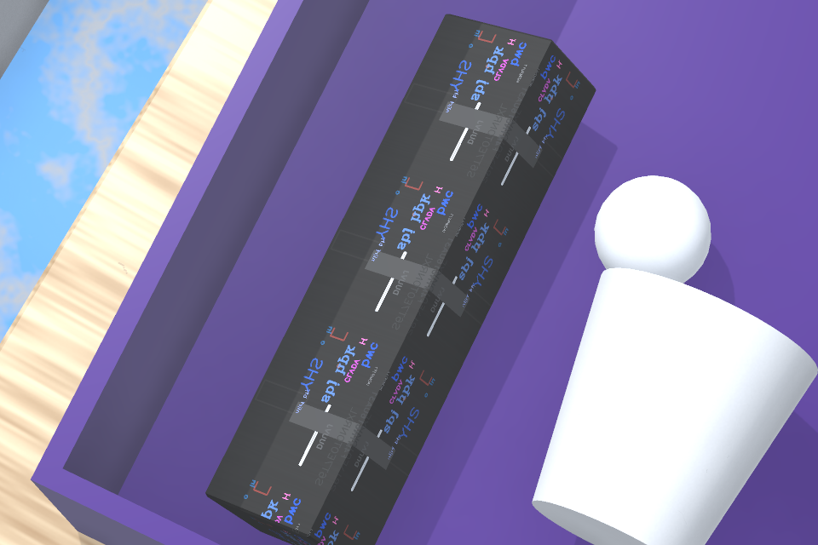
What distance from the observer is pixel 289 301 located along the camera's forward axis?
98.1cm

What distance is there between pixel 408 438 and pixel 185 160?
5.35 inches

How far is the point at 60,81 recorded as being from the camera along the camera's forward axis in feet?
5.803

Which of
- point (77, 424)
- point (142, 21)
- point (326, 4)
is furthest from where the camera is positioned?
point (142, 21)

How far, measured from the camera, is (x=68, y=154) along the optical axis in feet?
5.768

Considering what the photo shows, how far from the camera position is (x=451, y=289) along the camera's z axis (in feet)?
3.069

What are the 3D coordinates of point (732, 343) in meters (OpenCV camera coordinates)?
(0.103, 0.023, 0.900)

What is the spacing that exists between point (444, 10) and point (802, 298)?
0.533 ft

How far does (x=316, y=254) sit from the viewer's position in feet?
3.230

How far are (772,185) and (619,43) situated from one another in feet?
0.244

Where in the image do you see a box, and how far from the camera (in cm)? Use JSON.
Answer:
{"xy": [404, 287], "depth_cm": 93.1}

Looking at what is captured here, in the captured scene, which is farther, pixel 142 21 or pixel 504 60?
pixel 142 21

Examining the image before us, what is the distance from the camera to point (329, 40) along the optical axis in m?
0.962

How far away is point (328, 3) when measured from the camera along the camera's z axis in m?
0.928

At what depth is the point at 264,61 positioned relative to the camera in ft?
2.880

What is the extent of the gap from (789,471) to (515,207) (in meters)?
0.131

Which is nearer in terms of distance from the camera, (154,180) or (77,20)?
(154,180)

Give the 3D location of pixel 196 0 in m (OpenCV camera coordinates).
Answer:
(-0.134, -0.172, 1.780)
